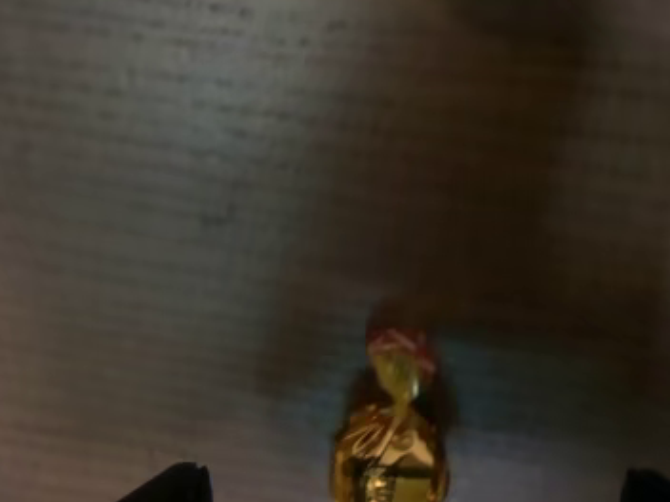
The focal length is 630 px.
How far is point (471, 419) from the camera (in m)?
0.12
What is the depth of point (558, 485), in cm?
12.1
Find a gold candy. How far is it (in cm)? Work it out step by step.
Location: (385, 463)
Opposite edges: (332, 460), (449, 477)
Span in pixels = sqrt((449 - 332)^2 + (477 - 460)^2) = 118 px
True span: about 2.1 cm
Depth = focal length * true span / span in pixels = 630 * 2.1 / 118 = 11.2 cm
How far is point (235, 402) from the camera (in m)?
0.12
